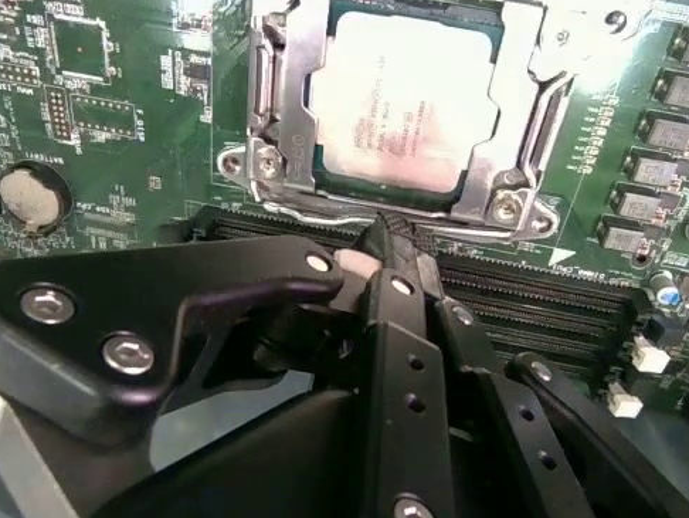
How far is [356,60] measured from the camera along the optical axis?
143 millimetres

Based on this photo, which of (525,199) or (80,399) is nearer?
(80,399)

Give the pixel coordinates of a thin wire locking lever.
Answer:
(542, 115)

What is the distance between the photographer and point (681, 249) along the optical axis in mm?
163

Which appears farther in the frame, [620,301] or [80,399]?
[620,301]

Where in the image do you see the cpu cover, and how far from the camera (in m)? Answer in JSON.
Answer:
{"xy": [277, 100], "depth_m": 0.153}

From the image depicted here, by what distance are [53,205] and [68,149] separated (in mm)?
19

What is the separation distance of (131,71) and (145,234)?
54 millimetres

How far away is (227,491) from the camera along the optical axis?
0.06 metres

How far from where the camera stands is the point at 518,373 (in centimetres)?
11.5

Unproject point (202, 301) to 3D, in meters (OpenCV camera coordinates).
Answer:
(-0.021, 0.006, 0.085)

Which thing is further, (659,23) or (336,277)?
(659,23)

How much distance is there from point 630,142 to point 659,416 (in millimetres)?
104

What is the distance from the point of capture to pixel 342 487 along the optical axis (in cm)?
7.0

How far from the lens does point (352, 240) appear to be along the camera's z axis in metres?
0.18

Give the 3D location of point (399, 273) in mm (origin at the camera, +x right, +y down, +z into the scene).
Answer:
(12, 3, 124)

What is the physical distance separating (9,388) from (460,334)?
0.08 m

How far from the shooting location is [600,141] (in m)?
0.15

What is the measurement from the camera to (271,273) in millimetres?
100
